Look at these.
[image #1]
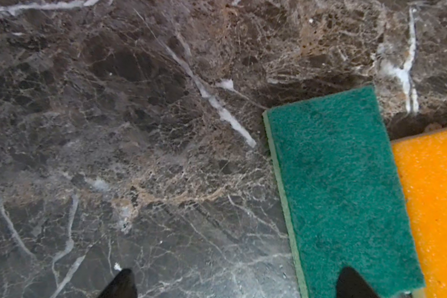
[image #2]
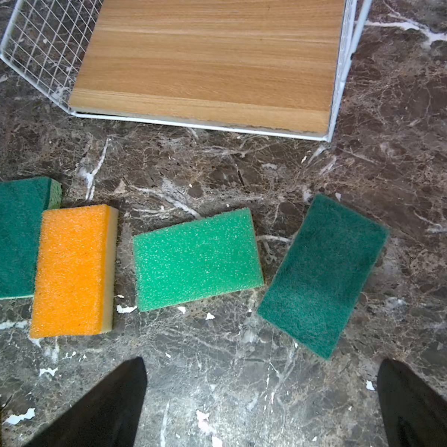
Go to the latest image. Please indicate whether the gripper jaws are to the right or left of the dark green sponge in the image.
left
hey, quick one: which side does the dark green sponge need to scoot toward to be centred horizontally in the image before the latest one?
left
